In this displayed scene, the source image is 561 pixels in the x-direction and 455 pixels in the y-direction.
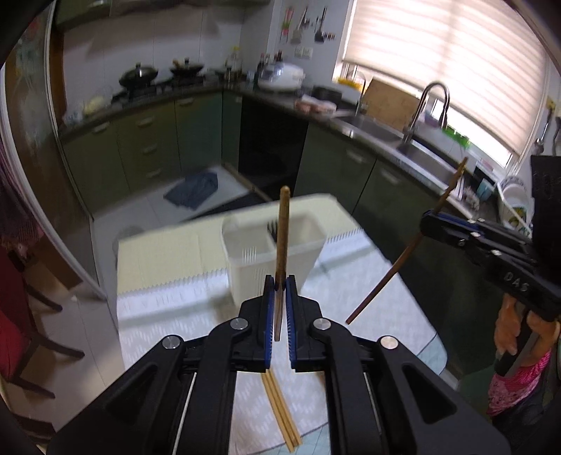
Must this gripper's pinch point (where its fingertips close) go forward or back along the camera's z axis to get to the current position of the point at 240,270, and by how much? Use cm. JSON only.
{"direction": "forward", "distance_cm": 13.2}

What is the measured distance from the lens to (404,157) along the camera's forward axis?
2.591 feet

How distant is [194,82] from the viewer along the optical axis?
4.362 ft

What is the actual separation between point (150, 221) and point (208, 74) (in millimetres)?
1455

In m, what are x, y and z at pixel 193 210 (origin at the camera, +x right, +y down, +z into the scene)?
(-0.633, -0.146, 1.520)

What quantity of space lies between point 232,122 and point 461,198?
154.7 centimetres

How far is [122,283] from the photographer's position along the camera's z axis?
0.351 metres

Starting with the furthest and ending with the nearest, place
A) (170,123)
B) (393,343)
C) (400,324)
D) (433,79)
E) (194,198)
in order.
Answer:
(194,198) > (170,123) > (433,79) > (400,324) > (393,343)

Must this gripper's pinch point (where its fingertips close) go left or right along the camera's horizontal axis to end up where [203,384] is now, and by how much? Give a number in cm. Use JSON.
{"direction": "left", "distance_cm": 2.2}

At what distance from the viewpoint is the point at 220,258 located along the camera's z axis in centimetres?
43.4

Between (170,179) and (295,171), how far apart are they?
42.89 inches

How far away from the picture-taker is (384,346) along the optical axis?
0.205 ft

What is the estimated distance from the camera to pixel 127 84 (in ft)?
3.241

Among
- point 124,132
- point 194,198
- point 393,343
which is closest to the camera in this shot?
point 393,343

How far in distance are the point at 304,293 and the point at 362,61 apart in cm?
155.7

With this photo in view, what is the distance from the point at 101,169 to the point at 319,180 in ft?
4.842

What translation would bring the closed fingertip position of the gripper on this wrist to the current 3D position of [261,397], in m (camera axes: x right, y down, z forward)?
(-0.027, 0.228, 0.132)

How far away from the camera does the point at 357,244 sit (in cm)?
51.2

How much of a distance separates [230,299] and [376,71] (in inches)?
61.26

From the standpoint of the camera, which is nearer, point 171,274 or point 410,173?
point 171,274

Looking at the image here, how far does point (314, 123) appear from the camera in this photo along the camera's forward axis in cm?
96.5

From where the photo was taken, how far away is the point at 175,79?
4.313ft

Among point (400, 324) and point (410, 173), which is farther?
point (410, 173)

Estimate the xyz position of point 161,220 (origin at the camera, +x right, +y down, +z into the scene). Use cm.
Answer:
(-85.2, -6.5, 140.1)

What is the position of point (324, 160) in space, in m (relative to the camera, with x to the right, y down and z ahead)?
(0.230, -0.351, 1.031)

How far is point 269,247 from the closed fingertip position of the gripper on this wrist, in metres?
0.208
